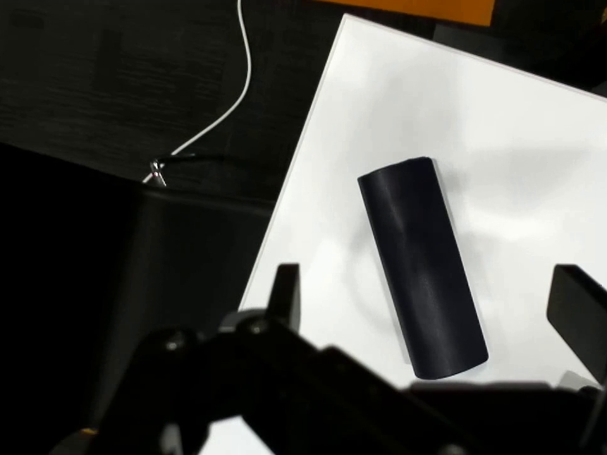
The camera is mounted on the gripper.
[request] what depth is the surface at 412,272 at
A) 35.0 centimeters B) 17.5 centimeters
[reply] A)
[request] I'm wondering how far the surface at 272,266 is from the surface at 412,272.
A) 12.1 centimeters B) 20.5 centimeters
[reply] A)
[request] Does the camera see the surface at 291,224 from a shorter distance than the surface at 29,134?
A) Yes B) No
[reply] A)
